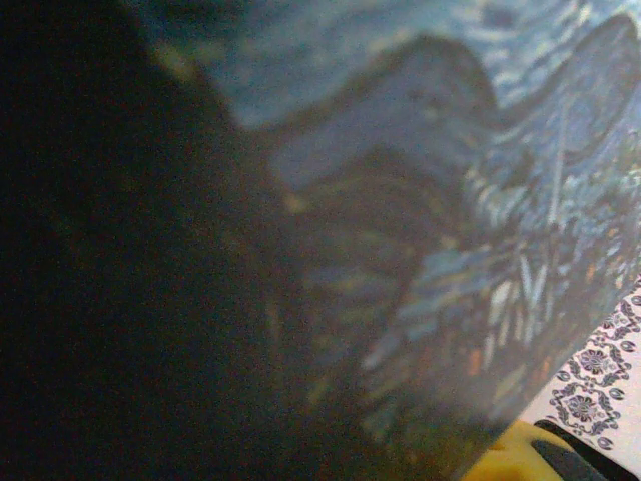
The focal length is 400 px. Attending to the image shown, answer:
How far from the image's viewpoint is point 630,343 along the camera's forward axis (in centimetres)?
47.6

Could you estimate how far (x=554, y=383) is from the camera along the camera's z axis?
1.649 ft

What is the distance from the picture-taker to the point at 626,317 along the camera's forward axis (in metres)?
0.487

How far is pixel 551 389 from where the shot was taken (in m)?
0.502

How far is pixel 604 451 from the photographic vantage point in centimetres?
45.4
